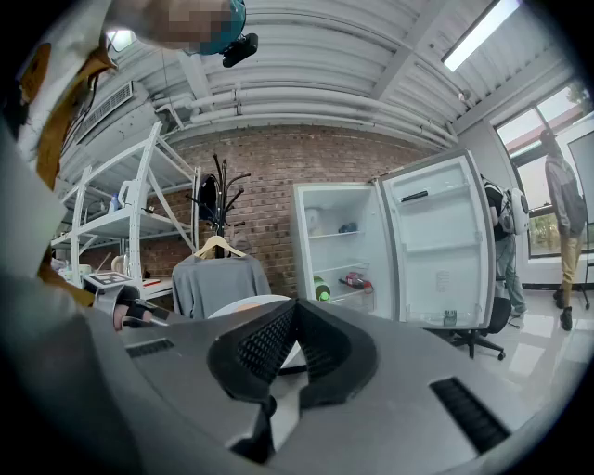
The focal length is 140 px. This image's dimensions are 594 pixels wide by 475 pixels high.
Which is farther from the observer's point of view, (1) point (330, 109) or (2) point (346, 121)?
(2) point (346, 121)

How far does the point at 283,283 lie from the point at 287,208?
63.4 cm

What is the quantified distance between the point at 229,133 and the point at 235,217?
0.971 meters

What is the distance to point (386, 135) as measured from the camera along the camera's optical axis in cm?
148.6

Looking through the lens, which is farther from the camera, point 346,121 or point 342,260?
point 346,121

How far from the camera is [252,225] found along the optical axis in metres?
1.147

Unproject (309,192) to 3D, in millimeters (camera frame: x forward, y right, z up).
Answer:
(686, 54, 213)

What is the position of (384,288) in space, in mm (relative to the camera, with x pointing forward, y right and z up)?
(689, 479, -296)

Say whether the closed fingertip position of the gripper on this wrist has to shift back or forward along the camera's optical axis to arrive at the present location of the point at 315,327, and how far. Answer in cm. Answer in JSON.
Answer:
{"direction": "back", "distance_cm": 2.5}

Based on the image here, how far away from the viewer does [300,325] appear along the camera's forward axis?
9.8 centimetres

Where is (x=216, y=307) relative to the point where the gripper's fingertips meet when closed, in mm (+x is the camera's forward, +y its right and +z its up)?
(458, -378, -288)

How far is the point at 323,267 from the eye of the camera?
3.462 feet

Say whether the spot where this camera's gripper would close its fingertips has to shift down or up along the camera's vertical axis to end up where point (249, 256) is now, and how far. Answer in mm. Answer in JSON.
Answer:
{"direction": "down", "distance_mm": 59}

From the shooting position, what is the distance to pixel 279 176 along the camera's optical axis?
122.7cm

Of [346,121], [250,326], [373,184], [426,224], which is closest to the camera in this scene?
[250,326]

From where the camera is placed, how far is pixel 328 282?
40.89 inches

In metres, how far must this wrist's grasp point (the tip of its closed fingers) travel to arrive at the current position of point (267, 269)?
1.066

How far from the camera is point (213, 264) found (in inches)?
24.06

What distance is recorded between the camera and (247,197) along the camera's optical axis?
46.06 inches

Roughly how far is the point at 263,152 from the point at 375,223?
1.186 metres

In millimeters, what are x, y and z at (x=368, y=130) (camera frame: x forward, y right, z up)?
(1425, 869, 1317)

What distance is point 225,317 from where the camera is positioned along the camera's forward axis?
0.071m

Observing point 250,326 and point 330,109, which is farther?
point 330,109

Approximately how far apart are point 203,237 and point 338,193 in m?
1.102

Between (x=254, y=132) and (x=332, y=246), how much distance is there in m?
1.396

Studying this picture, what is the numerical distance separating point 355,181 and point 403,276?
1055mm

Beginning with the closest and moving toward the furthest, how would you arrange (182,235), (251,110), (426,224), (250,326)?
1. (250,326)
2. (426,224)
3. (182,235)
4. (251,110)
